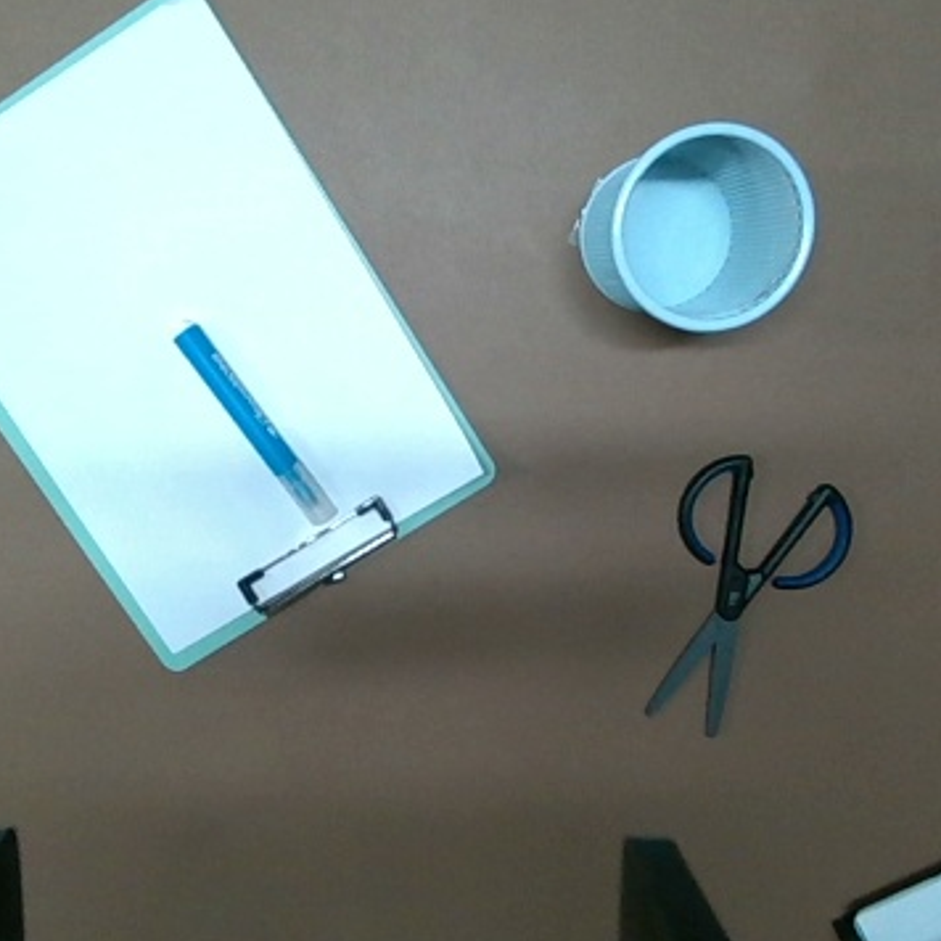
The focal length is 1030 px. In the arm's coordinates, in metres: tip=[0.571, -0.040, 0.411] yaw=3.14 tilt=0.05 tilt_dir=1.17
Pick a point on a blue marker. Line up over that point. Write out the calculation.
Blue marker: at (194, 342)
Where the gripper would land: (384, 481)
Gap right in the picture ≈ -0.100 m
Gap up in the picture ≈ 0.078 m
Picture right, in the arm's axes = (cos(yaw), sin(yaw)) = (cos(3.14), sin(3.14)) = (-1.000, 0.002)
Picture up, in the arm's axes = (-sin(yaw), cos(yaw)) = (-0.002, -1.000)
Move = gap right × picture right + gap up × picture up = -0.100 × (-1.000, 0.002) + 0.078 × (-0.002, -1.000) = (0.100, -0.078) m
Target = tip + move = (0.571, -0.040) + (0.100, -0.078) = (0.671, -0.118) m
Length of the move = √(0.100² + (-0.078)²) = 0.127 m
Lined up to begin with (within 0.02 m)? 0.127 ≥ 0.02, so no
